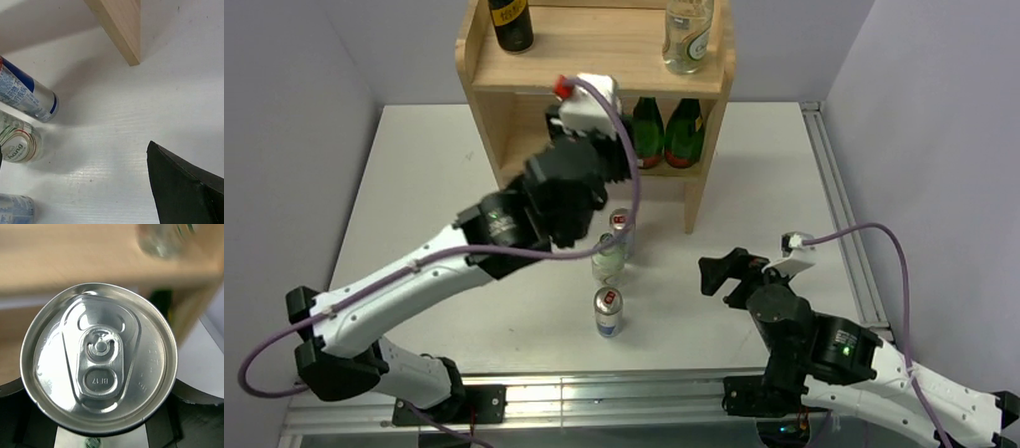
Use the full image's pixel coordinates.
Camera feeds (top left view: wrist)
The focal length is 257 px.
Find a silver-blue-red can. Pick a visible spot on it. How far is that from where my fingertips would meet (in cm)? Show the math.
Where the fingertips would meet: pixel (72, 150), depth ~ 14.9 cm
Silver-blue-red can: pixel (15, 87), depth ~ 32.7 cm
Ahead = object depth - fingertip depth = 32.7 - 14.9 = 17.8 cm
Right of the fingertips ~ -8.0 cm
Down from the fingertips ~ -5.8 cm
Straight-line distance = sqrt(ahead**2 + right**2 + down**2) = sqrt(17.8**2 + (-8.0)**2 + (-5.8)**2) = 20.4 cm
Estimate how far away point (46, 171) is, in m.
0.38
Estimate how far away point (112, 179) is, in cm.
32.3
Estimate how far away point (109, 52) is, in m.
0.39
